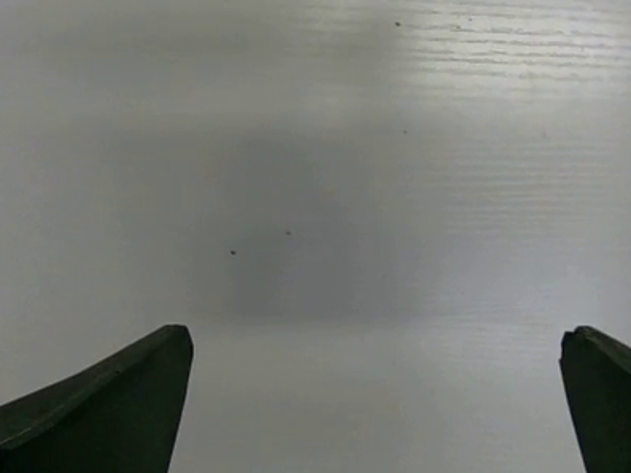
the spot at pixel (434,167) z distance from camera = 289 millimetres.
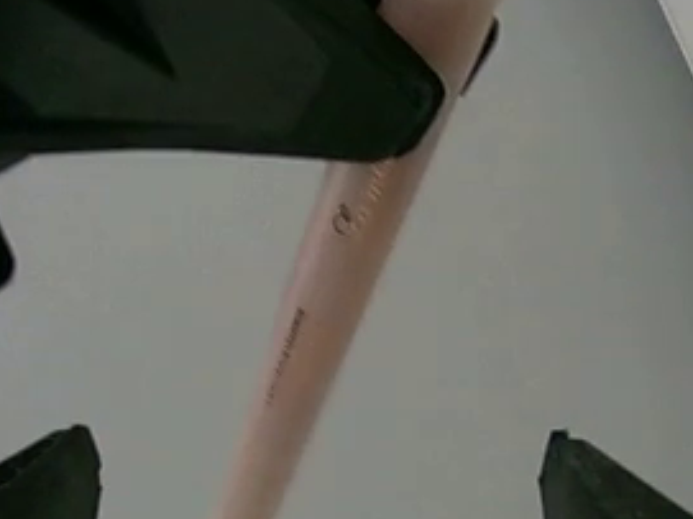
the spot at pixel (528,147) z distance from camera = 645 millimetres.
